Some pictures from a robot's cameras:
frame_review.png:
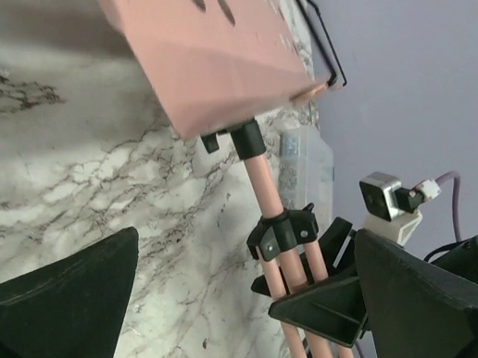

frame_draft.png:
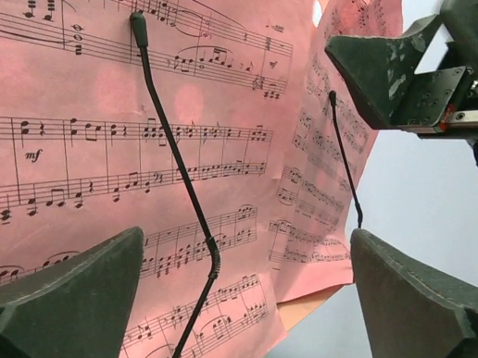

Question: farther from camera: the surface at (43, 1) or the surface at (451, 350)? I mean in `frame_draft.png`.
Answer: The surface at (43, 1).

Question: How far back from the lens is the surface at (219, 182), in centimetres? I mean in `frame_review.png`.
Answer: 40.0 centimetres.

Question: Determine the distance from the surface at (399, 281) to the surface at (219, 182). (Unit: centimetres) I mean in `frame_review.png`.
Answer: 31.1 centimetres.

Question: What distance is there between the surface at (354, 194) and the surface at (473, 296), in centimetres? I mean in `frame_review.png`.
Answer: 69.5 centimetres.

